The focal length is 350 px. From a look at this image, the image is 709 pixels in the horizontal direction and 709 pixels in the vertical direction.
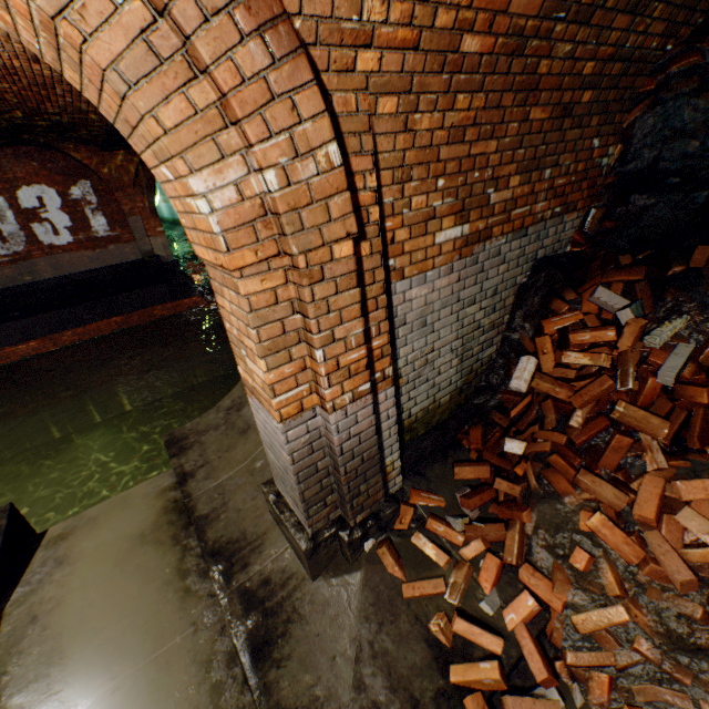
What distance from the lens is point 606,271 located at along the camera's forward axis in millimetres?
3057

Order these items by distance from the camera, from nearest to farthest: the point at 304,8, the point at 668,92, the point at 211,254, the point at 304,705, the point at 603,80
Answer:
the point at 304,8, the point at 211,254, the point at 304,705, the point at 603,80, the point at 668,92

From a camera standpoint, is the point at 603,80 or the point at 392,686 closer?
the point at 392,686

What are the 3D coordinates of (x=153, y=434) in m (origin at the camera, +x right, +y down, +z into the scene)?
(-7.45, 2.98, 13.13)

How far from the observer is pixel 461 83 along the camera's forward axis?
2.17 m

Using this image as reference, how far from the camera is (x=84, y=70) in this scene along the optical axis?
144cm

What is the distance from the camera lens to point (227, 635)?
108 inches

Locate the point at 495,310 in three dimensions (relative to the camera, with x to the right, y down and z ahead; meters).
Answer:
(1.39, -0.43, 3.49)

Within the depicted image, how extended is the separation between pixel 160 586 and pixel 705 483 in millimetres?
4220

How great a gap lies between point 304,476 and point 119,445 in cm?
1317

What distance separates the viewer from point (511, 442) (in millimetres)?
3150

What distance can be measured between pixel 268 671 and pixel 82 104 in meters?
9.35

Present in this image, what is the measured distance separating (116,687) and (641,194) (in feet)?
20.1

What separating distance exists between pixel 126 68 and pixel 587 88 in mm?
3404

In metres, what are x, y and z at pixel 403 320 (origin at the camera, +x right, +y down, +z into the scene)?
(0.39, -0.27, 2.78)

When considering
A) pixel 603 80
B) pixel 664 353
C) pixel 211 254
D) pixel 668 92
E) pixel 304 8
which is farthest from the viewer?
pixel 668 92

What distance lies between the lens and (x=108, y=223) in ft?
43.4

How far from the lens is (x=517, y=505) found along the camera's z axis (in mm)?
2838

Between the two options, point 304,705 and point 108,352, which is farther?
point 108,352

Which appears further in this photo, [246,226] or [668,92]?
[668,92]

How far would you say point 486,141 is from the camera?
2.57m

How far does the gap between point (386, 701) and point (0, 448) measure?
50.0 feet

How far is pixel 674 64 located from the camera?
10.6 ft
